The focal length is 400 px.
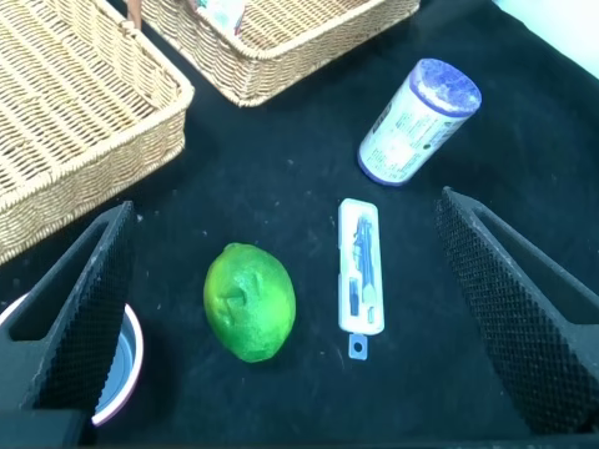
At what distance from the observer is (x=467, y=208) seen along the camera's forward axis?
0.113 metres

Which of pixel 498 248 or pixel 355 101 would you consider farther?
pixel 355 101

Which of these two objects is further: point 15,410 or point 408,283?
point 408,283

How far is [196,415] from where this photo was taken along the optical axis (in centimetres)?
27.4

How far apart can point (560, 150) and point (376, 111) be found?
10.27 inches

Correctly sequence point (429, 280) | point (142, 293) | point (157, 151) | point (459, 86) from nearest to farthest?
point (142, 293) → point (157, 151) → point (459, 86) → point (429, 280)

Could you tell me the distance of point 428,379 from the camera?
34.6cm

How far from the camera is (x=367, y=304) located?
35.0 cm

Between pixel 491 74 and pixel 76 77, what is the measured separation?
1.777 ft

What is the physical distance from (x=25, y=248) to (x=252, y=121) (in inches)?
9.63

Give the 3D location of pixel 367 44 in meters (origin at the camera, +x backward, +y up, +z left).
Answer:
(-0.547, 0.240, -0.089)

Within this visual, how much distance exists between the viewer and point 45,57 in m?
0.364

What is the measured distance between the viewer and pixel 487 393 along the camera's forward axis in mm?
357

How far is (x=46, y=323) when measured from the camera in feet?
0.250

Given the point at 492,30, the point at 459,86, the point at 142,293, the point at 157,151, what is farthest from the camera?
the point at 492,30

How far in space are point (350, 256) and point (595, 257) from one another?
30.2cm

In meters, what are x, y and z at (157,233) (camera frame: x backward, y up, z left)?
(-0.327, -0.008, 0.119)

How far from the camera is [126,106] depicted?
0.371 m

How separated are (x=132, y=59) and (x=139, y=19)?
3.5cm

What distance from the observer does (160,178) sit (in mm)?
352

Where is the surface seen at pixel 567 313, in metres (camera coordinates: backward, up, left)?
(-0.087, -0.018, -0.054)

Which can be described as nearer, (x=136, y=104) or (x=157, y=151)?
(x=157, y=151)

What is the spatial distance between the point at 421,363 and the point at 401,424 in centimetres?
5.4
